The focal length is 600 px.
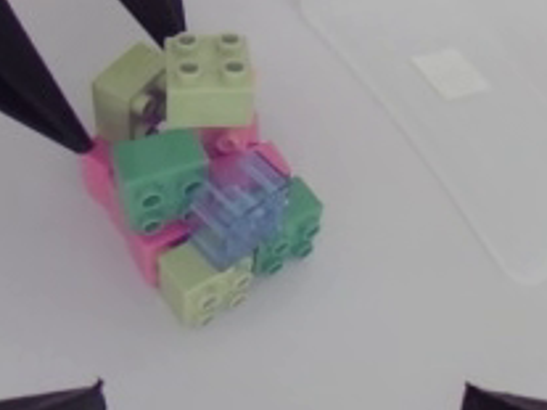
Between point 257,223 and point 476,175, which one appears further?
point 476,175

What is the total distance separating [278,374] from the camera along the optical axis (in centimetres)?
23.4

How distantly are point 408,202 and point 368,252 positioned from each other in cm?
3.9

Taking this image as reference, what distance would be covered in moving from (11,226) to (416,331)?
18.8 cm

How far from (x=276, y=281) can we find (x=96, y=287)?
77 mm

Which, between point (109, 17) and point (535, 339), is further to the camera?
point (109, 17)

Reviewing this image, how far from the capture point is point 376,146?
31.4 centimetres

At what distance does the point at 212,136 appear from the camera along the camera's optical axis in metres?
0.248

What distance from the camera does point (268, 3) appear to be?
380mm

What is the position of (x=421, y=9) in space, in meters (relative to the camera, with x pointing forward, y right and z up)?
(0.272, 0.070, 0.095)

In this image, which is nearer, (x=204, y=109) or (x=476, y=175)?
(x=204, y=109)

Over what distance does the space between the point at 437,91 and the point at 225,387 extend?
0.720 feet

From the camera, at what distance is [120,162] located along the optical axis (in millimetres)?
207

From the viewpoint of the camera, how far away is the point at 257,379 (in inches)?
9.10

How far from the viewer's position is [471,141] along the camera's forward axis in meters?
0.328

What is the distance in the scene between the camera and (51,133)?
0.705ft

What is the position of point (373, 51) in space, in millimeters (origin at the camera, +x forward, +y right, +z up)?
(360, 61, 95)
